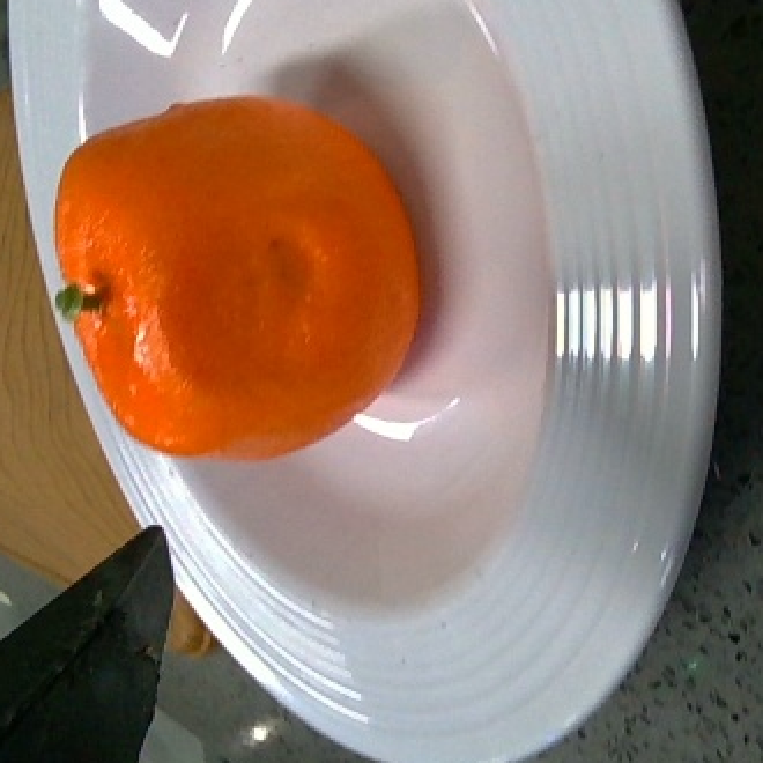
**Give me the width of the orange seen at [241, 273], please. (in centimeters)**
6.8 centimeters

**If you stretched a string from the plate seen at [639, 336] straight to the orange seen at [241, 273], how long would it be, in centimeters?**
7.3 centimeters

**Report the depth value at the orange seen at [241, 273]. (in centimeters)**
15.7 centimeters

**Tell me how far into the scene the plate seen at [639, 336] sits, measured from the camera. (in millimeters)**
116 millimeters

